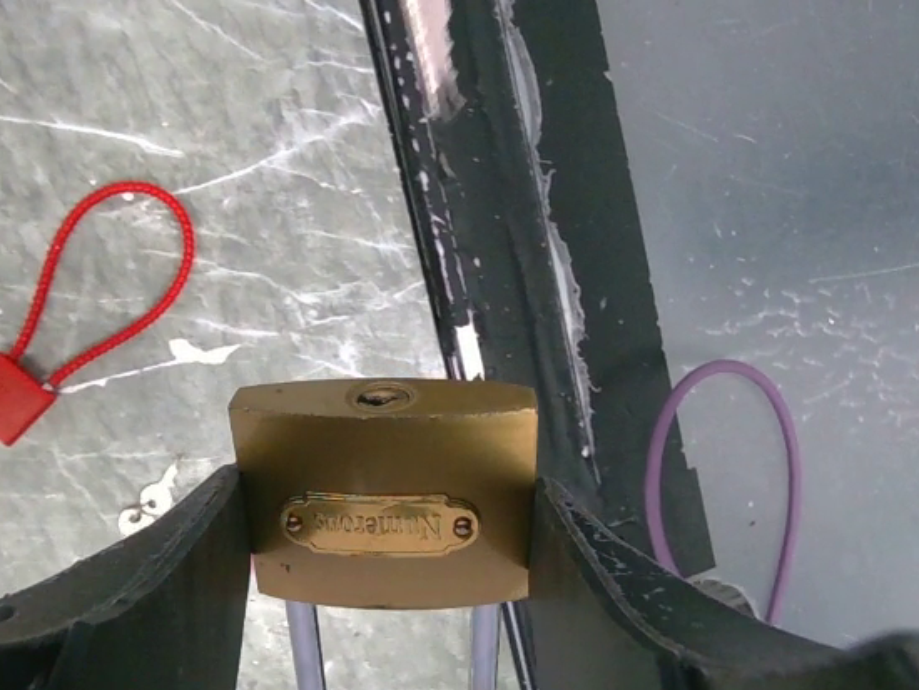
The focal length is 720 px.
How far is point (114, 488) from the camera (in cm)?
36.0
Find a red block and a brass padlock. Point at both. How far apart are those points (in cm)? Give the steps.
Red block: at (0, 400), depth ≈ 32.6 cm
Brass padlock: at (385, 460), depth ≈ 13.0 cm
Gap across the image ≈ 18.7 cm
Depth gap = 32.6 − 13.0 = 19.6 cm
Total distance = √(gap across the image² + depth gap²) = √(18.7² + 19.6²) = 27.1 cm
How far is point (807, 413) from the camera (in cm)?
44.6
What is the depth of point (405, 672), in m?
0.407
